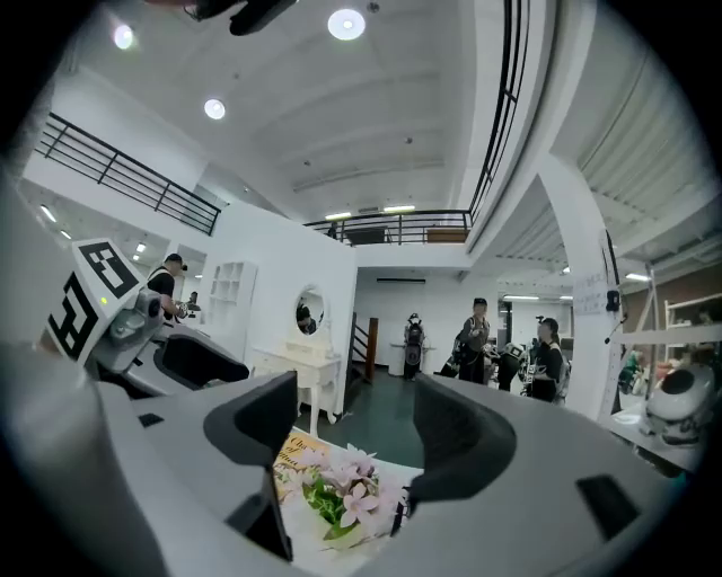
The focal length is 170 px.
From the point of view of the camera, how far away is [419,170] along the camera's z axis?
169.68 inches

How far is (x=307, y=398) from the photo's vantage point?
1.832m

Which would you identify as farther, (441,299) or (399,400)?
(441,299)

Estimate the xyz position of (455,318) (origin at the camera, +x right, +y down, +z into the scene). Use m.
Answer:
(2.211, 0.736, 3.706)

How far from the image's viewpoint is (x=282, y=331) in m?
2.163

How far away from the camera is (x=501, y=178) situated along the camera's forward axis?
1220mm

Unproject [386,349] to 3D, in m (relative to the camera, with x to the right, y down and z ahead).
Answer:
(0.584, 1.487, 3.878)

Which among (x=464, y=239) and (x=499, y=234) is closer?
(x=499, y=234)

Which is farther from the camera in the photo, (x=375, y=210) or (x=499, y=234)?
(x=375, y=210)

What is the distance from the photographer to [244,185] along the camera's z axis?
4543 mm

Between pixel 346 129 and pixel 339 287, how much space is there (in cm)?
424.0

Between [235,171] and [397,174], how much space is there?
5.019 m

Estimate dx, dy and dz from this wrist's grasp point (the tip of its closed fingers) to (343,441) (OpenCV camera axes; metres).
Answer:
(-0.178, 1.514, 1.271)

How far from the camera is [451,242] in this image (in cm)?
313.9

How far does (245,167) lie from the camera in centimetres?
401.1

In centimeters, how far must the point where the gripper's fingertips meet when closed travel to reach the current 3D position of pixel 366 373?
337.7

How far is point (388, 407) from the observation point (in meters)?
2.145

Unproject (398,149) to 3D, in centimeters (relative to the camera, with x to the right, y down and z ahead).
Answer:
(98.5, -367.6, 374.7)

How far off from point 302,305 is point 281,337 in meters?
0.530

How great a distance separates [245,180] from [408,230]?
206.97 inches

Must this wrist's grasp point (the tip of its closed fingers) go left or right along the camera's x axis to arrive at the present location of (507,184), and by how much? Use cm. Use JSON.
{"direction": "right", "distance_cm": 145.5}

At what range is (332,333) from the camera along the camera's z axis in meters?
1.981

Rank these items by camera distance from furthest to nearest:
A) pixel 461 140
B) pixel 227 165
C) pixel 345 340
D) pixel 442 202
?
pixel 442 202 → pixel 227 165 → pixel 461 140 → pixel 345 340

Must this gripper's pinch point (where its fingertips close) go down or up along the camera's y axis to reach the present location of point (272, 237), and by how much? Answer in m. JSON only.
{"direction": "up", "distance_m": 0.848}

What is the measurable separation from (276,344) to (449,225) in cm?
376.1

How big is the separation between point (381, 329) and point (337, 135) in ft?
16.893

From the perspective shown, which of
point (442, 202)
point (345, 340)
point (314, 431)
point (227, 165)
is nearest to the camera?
point (314, 431)
